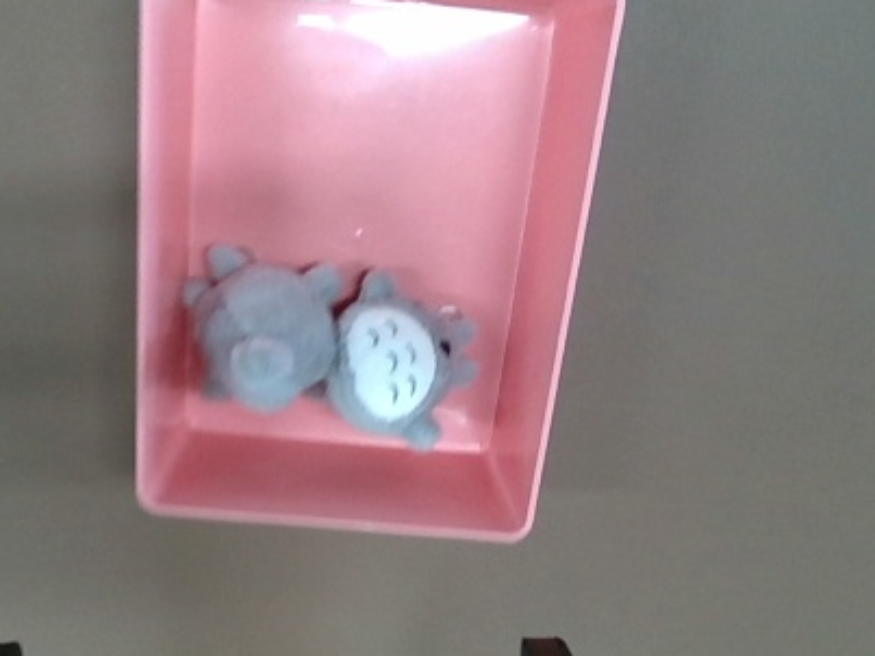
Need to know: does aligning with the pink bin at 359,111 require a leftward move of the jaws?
no
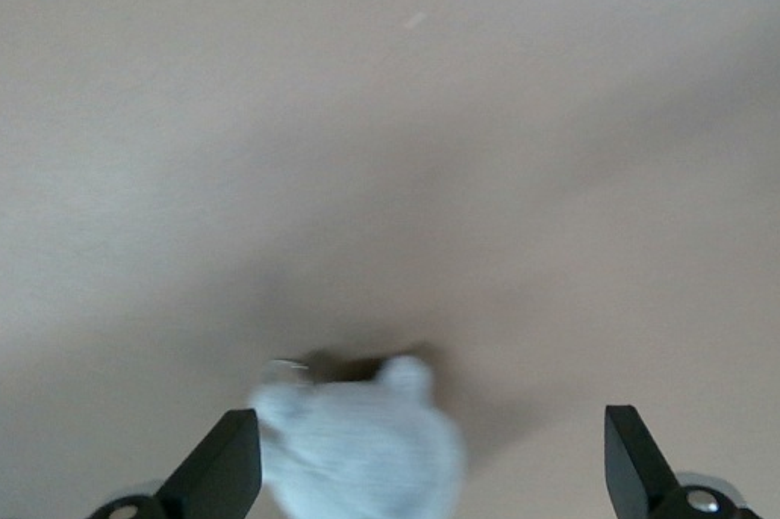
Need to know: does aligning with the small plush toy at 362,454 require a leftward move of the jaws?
yes
